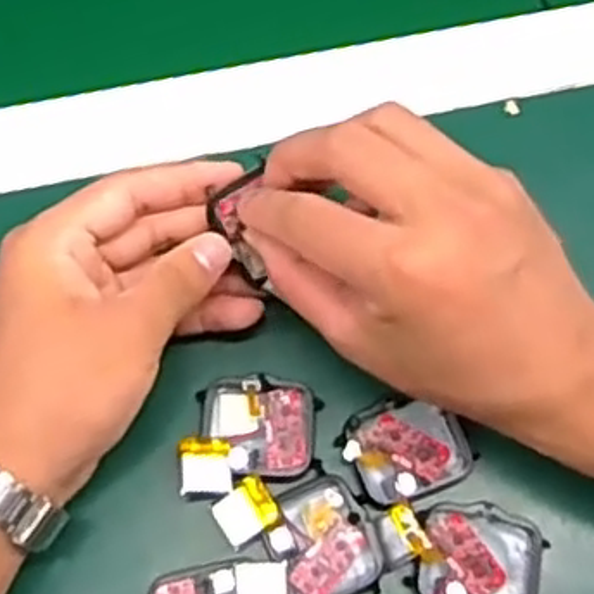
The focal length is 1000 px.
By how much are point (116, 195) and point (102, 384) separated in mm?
68

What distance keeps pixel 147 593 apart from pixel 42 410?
0.085 m

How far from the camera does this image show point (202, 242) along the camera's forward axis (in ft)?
1.210

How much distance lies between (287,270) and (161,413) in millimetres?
81

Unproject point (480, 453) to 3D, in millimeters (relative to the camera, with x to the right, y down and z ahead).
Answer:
(71, 60, 394)

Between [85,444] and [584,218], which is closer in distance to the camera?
[85,444]

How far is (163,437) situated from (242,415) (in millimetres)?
32

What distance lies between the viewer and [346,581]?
0.370 m

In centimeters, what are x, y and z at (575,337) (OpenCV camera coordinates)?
(9.4, 1.3, 34.0)

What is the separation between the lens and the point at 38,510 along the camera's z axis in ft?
1.093

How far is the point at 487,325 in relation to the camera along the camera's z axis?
1.043ft

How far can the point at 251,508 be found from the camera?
0.371m

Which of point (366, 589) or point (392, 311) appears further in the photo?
point (366, 589)

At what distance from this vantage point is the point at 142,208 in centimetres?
36.2

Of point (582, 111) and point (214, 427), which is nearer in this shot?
point (214, 427)

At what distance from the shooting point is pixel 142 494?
37.5 centimetres

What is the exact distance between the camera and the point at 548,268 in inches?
13.25

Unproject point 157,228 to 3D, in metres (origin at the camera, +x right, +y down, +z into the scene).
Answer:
(-0.052, -0.026, 0.374)

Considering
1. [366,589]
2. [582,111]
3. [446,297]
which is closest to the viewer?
[446,297]

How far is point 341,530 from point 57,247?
0.478 ft

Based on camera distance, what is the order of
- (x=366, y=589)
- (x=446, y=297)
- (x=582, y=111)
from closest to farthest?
(x=446, y=297) → (x=366, y=589) → (x=582, y=111)

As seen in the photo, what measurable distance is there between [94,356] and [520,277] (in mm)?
142

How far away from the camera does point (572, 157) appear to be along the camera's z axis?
445 mm
